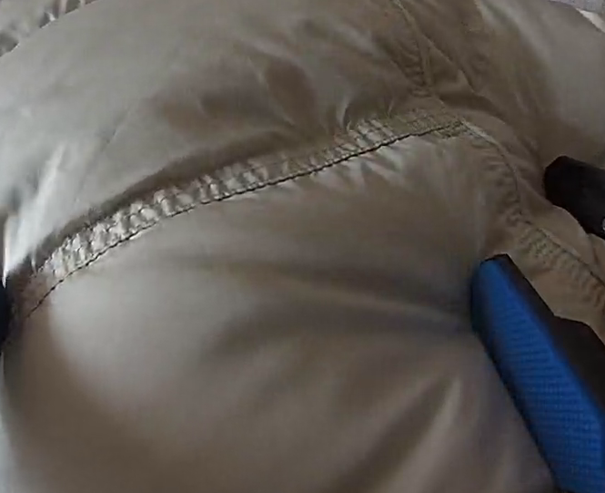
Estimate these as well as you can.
### From the surface at (188,149), how far is the surface at (480,2)? Give it in mm.
My estimate is 115 mm.

### What distance separates the surface at (227,63) from the camera? Give it in mm.
That's 116 mm.

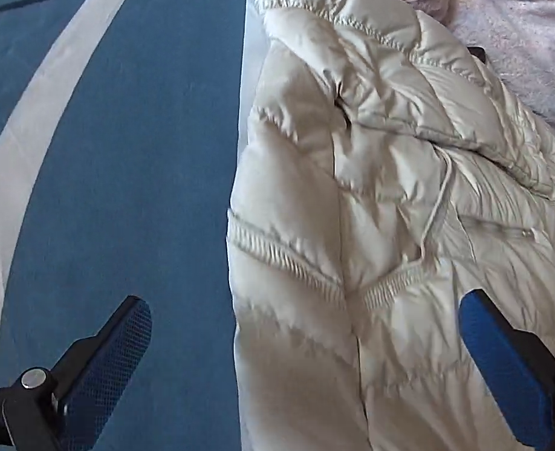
### From the surface at (207,249), how far is the surface at (106,205)? Give it in mm.
My estimate is 52 mm.

### What distance separates the surface at (106,205) from the camera? Give it in mm.
That's 160 mm.

